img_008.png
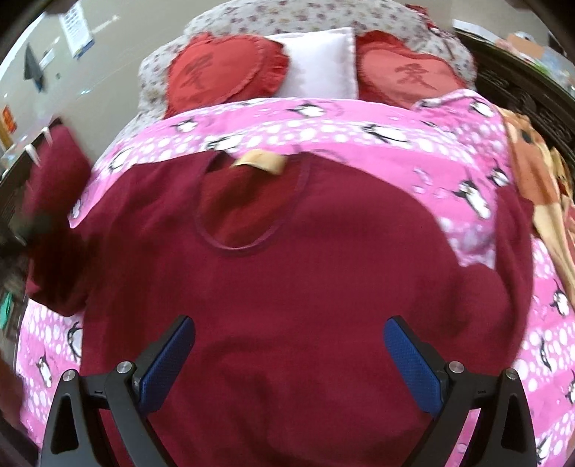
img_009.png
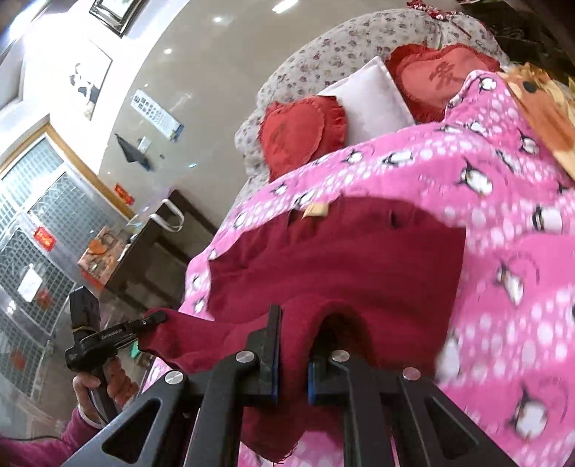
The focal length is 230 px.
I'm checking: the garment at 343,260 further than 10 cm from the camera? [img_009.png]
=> yes
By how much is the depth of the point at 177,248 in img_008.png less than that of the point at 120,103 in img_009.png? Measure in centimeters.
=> 103.4 cm
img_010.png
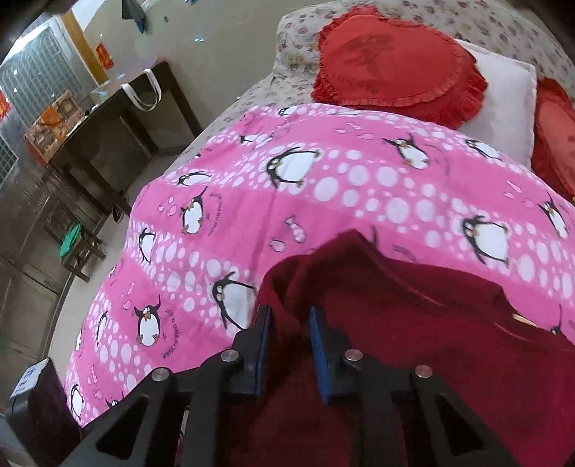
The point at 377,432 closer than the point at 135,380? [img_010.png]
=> yes
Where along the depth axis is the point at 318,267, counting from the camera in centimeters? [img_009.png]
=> about 27.8 cm
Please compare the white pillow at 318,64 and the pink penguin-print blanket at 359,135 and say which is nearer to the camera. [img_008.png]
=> the pink penguin-print blanket
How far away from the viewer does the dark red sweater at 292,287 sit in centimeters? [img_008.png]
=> about 16.7 cm
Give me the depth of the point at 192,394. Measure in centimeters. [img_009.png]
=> about 5.9 cm
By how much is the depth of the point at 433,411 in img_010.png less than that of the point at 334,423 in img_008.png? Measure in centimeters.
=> 7.1 cm
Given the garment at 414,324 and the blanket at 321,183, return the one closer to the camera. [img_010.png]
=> the garment
